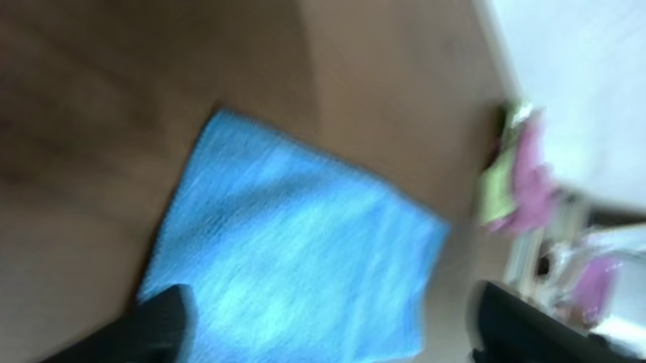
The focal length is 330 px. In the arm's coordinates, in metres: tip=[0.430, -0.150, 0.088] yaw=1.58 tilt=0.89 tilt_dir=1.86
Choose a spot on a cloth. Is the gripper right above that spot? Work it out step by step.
Cloth: at (299, 246)
Where the gripper would land: (169, 221)
Offset right in the picture ≈ 0.083 m
Offset up in the picture ≈ -0.040 m
Picture right, in the arm's axes = (cos(yaw), sin(yaw)) = (cos(1.58), sin(1.58)) = (-0.009, 1.000)
Picture up, in the arm's axes = (-sin(yaw), cos(yaw)) = (-1.000, -0.009)
Move = offset right × picture right + offset up × picture up = 0.083 × (-0.009, 1.000) + (-0.040) × (-1.000, -0.009) = (0.039, 0.083) m
Target = tip + move = (0.430, -0.150) + (0.039, 0.083) = (0.469, -0.067) m
Length of the move = √(0.039² + 0.083²) = 0.092 m
Lined up (within 0.02 m)? 0.092 ≥ 0.02, so no
